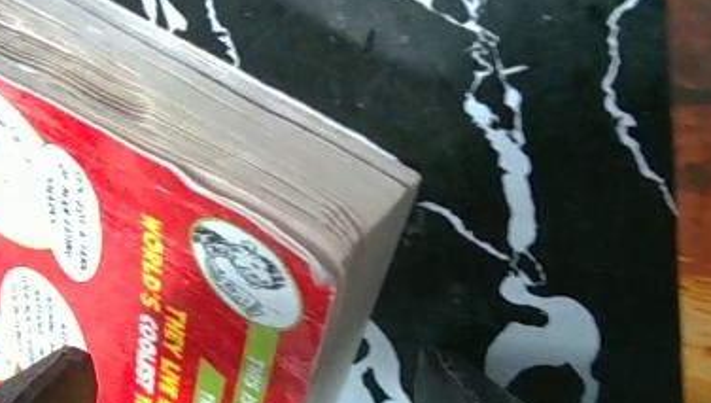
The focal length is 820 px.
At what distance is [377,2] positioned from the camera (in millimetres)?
123

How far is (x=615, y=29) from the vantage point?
0.108 metres

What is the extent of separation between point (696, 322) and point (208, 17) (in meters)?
0.089

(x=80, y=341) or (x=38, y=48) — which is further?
(x=80, y=341)

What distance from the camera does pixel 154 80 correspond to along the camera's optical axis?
140mm

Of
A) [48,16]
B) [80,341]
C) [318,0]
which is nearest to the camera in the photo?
[318,0]

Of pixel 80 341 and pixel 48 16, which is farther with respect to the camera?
pixel 80 341

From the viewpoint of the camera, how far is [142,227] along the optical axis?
0.463ft

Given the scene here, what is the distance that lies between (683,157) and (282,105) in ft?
0.225

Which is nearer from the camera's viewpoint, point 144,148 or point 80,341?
point 144,148

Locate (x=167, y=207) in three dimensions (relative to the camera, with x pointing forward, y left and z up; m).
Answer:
(0.134, 0.031, -0.001)

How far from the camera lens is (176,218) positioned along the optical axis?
0.134 metres

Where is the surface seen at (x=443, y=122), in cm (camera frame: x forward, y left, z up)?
(12.7, -1.3, 1.2)

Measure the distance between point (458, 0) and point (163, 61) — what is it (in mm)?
55

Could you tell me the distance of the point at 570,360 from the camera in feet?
0.445

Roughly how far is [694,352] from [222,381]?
86 mm

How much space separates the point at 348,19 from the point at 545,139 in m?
0.034

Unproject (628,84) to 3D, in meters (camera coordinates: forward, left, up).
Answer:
(0.110, -0.035, 0.015)

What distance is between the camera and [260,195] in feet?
0.416

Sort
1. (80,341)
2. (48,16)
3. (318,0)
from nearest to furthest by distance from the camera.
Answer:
1. (318,0)
2. (48,16)
3. (80,341)

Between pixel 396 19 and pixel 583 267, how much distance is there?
0.152 ft

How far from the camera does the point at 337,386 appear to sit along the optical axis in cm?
15.9

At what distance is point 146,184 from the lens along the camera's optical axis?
0.134m
